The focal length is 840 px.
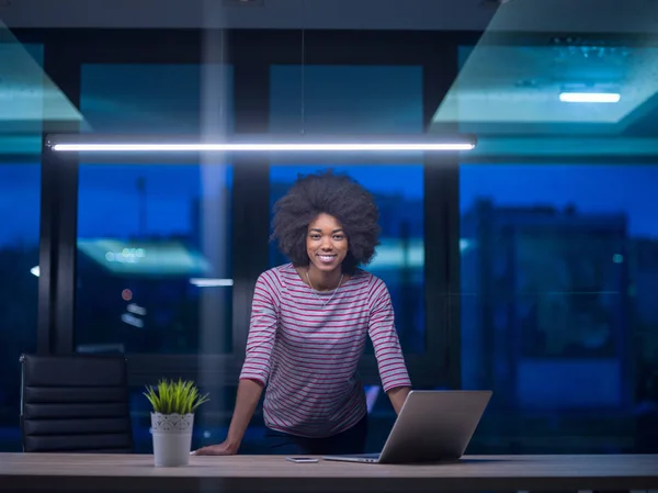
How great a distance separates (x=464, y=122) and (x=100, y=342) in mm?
2474

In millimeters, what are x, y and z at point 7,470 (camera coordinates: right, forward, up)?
(-770, 2012, -535)

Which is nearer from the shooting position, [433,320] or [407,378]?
[407,378]

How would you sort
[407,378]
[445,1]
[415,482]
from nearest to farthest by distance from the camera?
[415,482] < [407,378] < [445,1]

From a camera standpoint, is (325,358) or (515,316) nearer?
(325,358)

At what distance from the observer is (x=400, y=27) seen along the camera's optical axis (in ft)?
16.0

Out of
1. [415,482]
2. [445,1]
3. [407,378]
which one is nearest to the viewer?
[415,482]

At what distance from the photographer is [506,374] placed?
16.0ft

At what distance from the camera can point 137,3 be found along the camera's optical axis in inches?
181

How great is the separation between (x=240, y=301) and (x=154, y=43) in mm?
1602

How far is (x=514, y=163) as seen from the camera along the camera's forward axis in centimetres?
490

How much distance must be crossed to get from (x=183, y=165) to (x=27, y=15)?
120cm

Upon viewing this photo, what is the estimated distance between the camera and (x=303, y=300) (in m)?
3.01

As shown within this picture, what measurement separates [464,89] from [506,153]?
0.45 meters

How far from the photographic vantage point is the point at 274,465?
7.06 ft

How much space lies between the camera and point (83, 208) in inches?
195

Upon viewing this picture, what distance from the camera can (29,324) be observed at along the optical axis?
4875 millimetres

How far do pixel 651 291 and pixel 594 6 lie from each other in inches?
65.9

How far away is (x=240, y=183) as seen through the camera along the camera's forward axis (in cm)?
488

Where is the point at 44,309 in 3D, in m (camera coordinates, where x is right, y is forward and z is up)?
(-1.63, 4.83, -0.36)

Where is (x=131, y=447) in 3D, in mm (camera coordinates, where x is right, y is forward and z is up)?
(-812, 3453, -824)

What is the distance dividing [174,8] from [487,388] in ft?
9.04

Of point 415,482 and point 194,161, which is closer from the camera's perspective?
point 415,482
